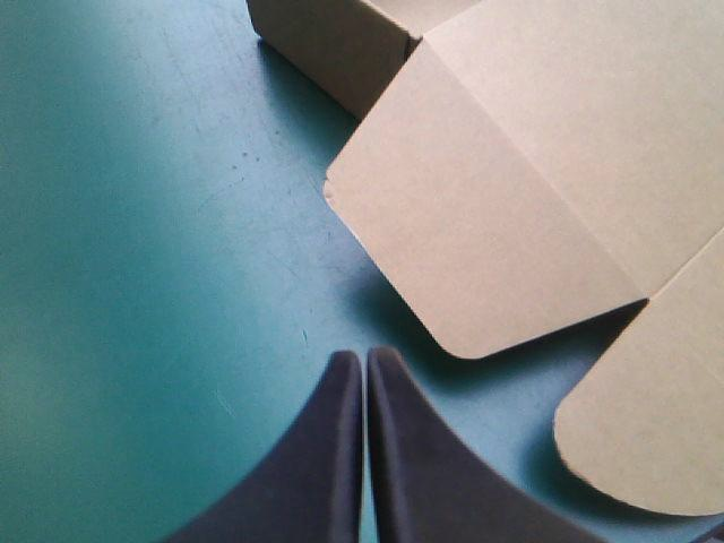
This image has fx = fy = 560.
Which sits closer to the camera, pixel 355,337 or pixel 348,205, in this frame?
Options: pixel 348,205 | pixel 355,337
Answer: pixel 348,205
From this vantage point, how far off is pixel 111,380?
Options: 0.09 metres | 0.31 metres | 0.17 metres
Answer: 0.31 metres
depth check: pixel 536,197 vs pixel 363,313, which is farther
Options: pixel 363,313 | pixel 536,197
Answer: pixel 363,313
